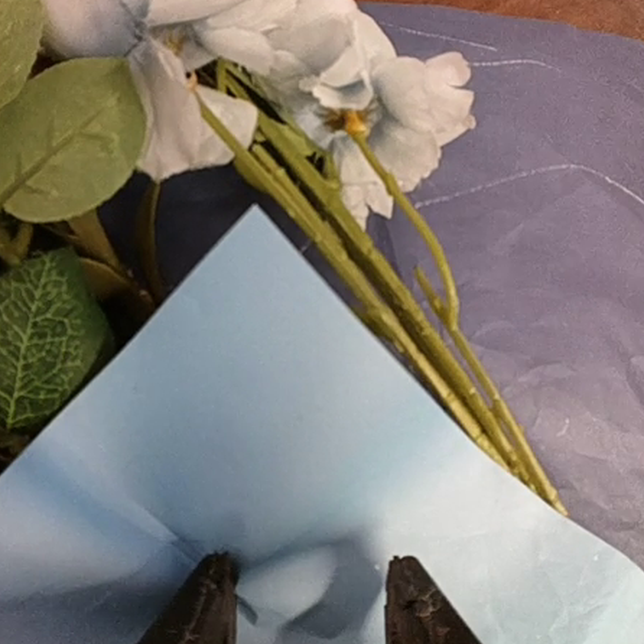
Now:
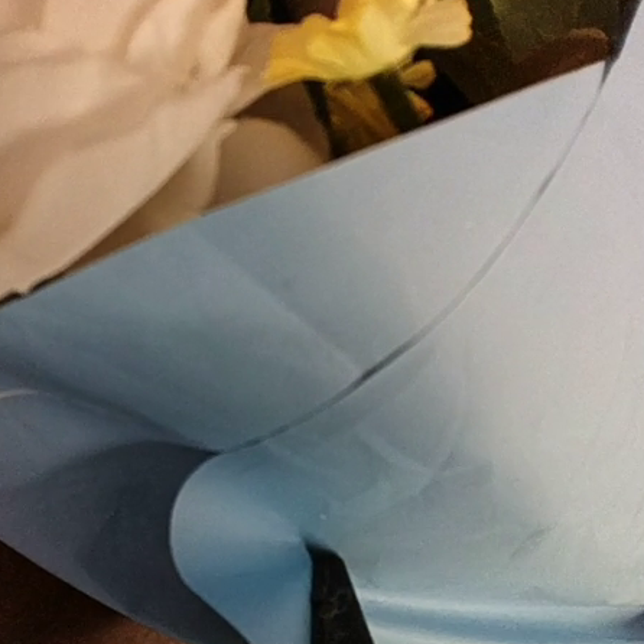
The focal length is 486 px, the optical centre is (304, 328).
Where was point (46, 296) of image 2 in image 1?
out of view
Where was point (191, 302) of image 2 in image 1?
out of view
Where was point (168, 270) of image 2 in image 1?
out of view
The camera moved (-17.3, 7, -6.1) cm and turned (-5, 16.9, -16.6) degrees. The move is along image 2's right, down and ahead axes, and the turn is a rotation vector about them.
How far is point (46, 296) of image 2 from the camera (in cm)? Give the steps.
Same point in image 1: out of view, so can't triangulate
Estimated depth: about 6.2 cm
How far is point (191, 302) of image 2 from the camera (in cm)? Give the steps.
Same point in image 1: out of view, so can't triangulate
Estimated depth: about 6.6 cm
